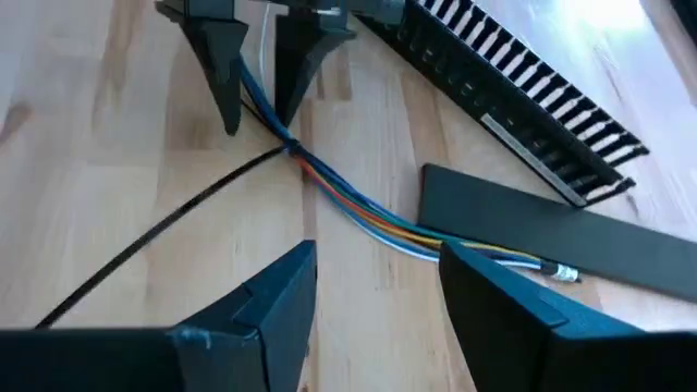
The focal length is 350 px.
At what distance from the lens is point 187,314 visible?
0.641ft

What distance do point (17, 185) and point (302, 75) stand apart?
17.8cm

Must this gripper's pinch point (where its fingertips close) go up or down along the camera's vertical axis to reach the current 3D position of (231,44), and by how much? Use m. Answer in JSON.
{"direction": "up", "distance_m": 0.101}

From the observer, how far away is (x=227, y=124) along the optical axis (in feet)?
0.744

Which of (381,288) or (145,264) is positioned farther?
(381,288)

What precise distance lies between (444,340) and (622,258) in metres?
0.167

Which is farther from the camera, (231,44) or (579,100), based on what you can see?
(579,100)

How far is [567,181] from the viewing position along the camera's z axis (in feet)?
0.911

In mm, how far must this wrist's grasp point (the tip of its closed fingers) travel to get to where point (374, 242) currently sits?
129

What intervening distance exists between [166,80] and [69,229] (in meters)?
0.115

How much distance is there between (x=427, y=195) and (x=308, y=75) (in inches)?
4.60

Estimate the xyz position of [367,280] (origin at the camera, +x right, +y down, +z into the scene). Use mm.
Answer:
(12, 53, 227)

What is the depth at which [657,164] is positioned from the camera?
0.335 meters

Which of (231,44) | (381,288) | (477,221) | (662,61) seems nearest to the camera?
(231,44)

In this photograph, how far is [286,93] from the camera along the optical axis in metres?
0.245

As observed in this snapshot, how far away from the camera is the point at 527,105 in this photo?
26.3 cm

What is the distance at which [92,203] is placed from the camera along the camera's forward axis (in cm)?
20.4

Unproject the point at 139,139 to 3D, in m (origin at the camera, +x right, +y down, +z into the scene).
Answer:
(-0.135, -0.037, 0.225)

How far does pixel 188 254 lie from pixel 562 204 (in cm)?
27.7

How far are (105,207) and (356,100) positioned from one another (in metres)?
0.185

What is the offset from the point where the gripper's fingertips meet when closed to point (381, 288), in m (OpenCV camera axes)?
(0.010, 0.040, 0.118)

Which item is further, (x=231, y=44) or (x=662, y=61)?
(x=662, y=61)

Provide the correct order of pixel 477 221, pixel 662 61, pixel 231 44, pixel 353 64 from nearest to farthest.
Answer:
1. pixel 231 44
2. pixel 477 221
3. pixel 353 64
4. pixel 662 61

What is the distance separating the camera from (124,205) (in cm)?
20.8

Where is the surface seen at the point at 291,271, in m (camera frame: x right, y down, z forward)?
(-0.013, 0.016, 0.078)

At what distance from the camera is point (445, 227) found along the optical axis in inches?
9.74

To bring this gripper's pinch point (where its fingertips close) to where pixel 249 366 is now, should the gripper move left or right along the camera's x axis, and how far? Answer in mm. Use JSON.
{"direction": "left", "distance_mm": 25}
